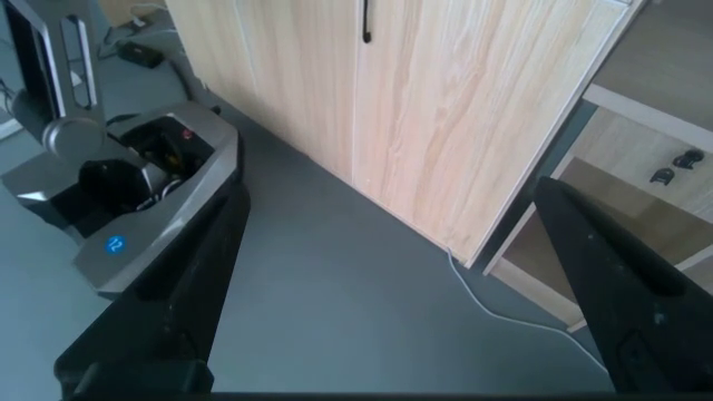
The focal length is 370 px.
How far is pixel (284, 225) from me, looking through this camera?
117.0 centimetres

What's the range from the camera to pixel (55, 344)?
93.7 centimetres

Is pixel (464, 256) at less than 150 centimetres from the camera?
yes

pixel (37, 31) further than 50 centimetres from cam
yes

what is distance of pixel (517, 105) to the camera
64.7 centimetres

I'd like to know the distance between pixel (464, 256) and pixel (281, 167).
68.5 centimetres

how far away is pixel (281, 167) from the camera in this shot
130.3 centimetres

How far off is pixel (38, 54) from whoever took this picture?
67.5 centimetres

